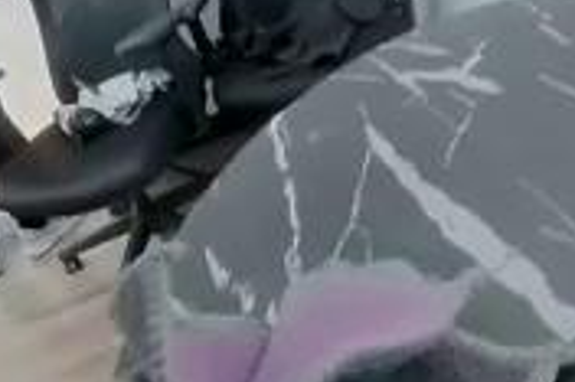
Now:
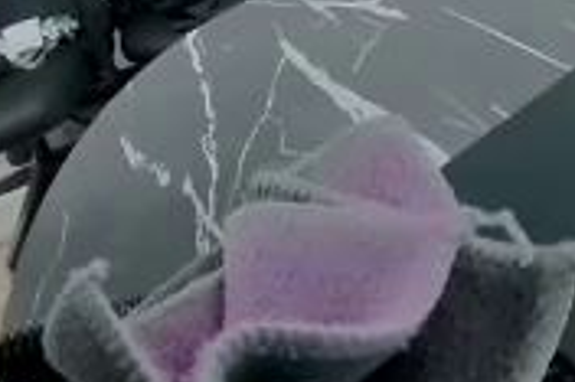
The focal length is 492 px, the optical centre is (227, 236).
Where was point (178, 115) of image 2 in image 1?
[262, 226]
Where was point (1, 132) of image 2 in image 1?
[101, 189]
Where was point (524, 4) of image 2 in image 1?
out of view
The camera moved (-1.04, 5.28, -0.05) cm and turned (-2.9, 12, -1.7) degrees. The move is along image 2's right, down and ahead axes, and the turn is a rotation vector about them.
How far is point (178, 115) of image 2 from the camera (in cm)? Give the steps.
In image 1: (262, 226)
Lens distortion: small
With the camera's turn undone = (262, 226) rotated by (2.9, -12, 1.7) degrees = (159, 200)
Parallax in y = 200 - 115 = 85 px
Pixels from centre = 200 - 236 = -36 px
Depth = (focal length · move down - pixels from centre · move ahead) / parallax = (492 · 5.28 - (-36) · (-0.05)) / 85 = (2597.76 - 1.8) / 85 = 2595.96 / 85 = 30.5 cm
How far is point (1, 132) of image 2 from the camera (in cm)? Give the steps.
In image 1: (101, 189)
Lens distortion: too large to triangulate
Depth by eye ≈ 98.2 cm
